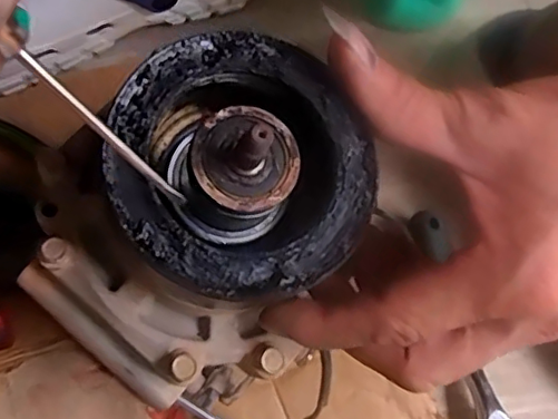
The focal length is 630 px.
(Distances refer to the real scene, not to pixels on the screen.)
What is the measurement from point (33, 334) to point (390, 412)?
19.3cm

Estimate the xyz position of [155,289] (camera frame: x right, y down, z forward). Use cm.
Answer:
(-4.6, 2.9, 22.5)

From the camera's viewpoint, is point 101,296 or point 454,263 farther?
point 101,296

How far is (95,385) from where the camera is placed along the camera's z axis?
0.326 meters

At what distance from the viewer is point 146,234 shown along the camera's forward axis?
0.590 feet

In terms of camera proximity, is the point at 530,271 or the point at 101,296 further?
the point at 101,296

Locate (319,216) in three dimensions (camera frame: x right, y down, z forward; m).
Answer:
(0.012, 0.002, 0.193)

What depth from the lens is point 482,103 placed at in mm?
206

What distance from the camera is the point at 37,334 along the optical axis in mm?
329

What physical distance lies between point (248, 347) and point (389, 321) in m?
0.061

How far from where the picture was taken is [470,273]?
0.635 ft

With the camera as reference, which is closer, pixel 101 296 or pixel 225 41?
pixel 225 41

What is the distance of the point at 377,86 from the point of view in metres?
0.197

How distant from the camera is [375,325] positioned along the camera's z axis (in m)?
0.203

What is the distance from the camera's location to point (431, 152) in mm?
206

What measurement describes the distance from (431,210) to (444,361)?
0.206 feet

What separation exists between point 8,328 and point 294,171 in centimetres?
21.4

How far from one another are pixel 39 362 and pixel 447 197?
22.4cm

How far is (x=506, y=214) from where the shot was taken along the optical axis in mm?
196

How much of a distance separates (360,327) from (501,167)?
0.067 meters

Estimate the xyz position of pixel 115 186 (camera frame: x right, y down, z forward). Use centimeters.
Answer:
(-4.9, -0.7, 18.1)
